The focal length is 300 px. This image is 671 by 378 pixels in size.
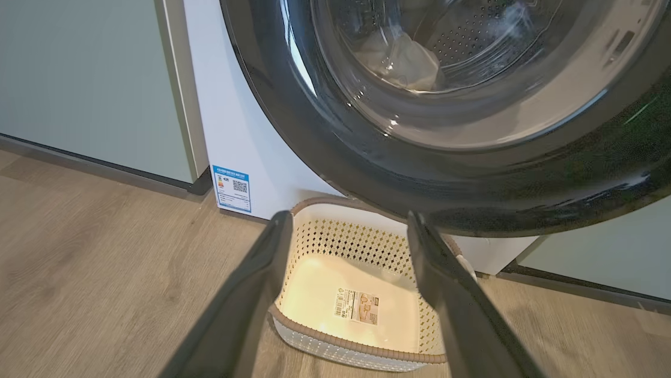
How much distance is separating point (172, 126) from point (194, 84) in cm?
9.3

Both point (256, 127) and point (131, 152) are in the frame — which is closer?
point (256, 127)

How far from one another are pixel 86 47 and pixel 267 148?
289mm

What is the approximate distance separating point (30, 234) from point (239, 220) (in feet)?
1.31

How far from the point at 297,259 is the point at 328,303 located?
10.0 cm

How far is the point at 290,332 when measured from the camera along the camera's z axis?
14.89 inches

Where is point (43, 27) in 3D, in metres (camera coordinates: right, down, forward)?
(-0.414, -0.228, 0.403)

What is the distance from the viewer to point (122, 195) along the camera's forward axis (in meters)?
0.67

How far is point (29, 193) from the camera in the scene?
0.65 metres

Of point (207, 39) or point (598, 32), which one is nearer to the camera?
point (598, 32)

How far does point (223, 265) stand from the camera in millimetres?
577

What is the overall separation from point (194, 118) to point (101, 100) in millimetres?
152

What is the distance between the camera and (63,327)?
47.9cm

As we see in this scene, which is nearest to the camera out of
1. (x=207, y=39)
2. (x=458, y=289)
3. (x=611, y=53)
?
(x=458, y=289)

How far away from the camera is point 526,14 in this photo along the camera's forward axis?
0.29 metres

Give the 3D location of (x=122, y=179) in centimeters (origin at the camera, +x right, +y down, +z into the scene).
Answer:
(-49.4, -2.2, 69.6)

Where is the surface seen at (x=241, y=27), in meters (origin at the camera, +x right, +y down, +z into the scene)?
(-0.102, -0.176, 0.317)

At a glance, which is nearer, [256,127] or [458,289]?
[458,289]

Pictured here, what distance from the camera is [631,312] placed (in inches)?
24.89

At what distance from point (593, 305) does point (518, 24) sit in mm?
676

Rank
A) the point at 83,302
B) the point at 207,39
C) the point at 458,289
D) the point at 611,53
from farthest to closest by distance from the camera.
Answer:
1. the point at 83,302
2. the point at 207,39
3. the point at 611,53
4. the point at 458,289

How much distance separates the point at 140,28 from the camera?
37.9cm

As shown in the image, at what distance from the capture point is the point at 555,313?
59.6cm
